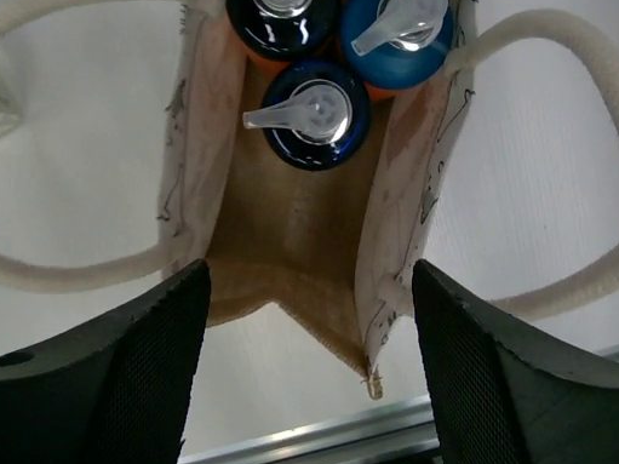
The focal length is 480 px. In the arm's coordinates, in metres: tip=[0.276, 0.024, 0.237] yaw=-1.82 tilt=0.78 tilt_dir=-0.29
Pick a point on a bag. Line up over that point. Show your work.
Bag: pixel (325, 245)
Where the gripper would land: (303, 201)
Error right in the image ~ 0.017 m
Error up in the image ~ -0.035 m
Image right, in the arm's axes = (cos(yaw), sin(yaw)) = (cos(-1.82), sin(-1.82)) = (-0.247, -0.969)
Image up, in the arm's axes = (-sin(yaw), cos(yaw)) = (0.969, -0.247)
Move = error right * image right + error up * image up = 0.017 * (-0.247, -0.969) + (-0.035) * (0.969, -0.247) = (-0.038, -0.008) m
New position = tip + move = (0.276, 0.024) + (-0.038, -0.008) = (0.238, 0.016) m
Distance to move = sqrt((-0.038)**2 + (-0.008)**2) = 0.039 m
Already lined up (within 0.02 m)? 0.039 >= 0.02, so no
